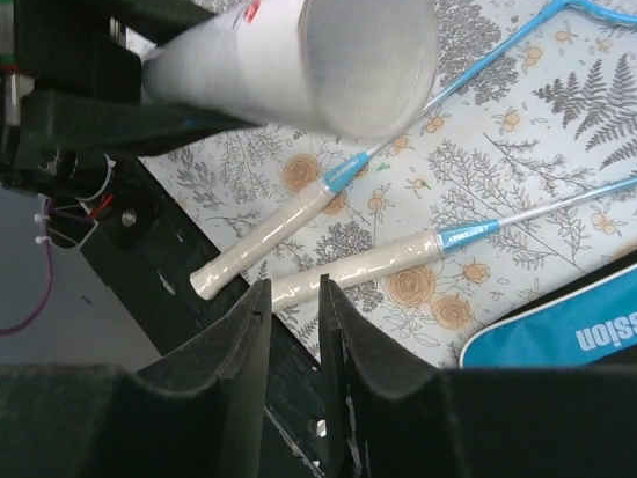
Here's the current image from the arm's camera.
Of the point at [127, 52] and the point at [432, 333], which one is farther from the camera?
[1] the point at [432, 333]
[2] the point at [127, 52]
=> [1]
Of the point at [119, 292] and the point at [448, 333], which one is farther from the camera?
[1] the point at [448, 333]
[2] the point at [119, 292]
=> [2]
Of the point at [387, 189] and the point at [205, 470], which one is farther from the camera?
[1] the point at [387, 189]
[2] the point at [205, 470]
=> [1]
What distance is the point at [418, 363] from the camera at?
[1] 1 inch
[2] 3 inches
[3] 7 inches
[4] 2 inches
=> [2]
Measure the point at [127, 52] to the point at [205, 470], straight line.
[1] 10 inches
[2] 14 inches
=> [1]
Checking: how far is the point at [387, 189] from the point at [119, 292]?
[1] 7 inches
[2] 21 inches
[3] 12 inches
[4] 4 inches
=> [3]
